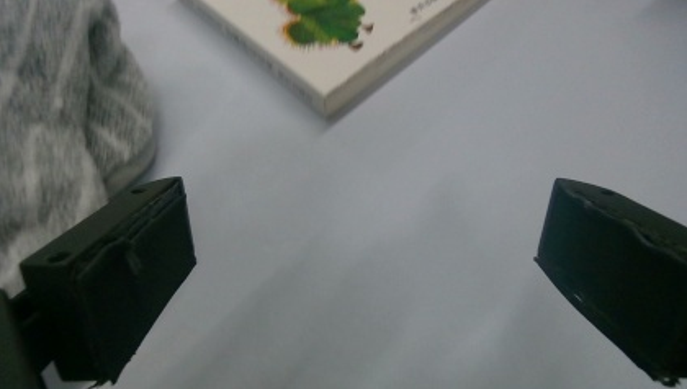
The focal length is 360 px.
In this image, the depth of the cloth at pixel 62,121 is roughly 117 mm.
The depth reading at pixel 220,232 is 142 mm.
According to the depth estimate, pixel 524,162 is 156 mm from the camera.
